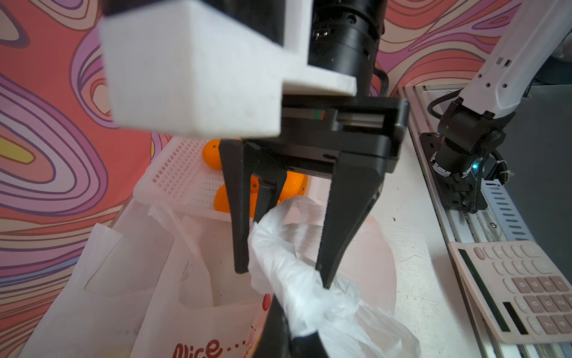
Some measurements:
Q1. How should I move — left/right, up/down — so the gripper aims at the thin translucent white plastic bag seen at <298, 288>? (in cm) Roughly is fine. Positive means right and up.
A1. 0, 1

Q2. how far forward must the claw go to be level with the white basket seen at <179, 179>
(in cm) Roughly is fine.
A2. 35

Q3. Can you confirm the white basket seen at <179, 179> lies to the right of the end effector? (yes/no)
A3. no

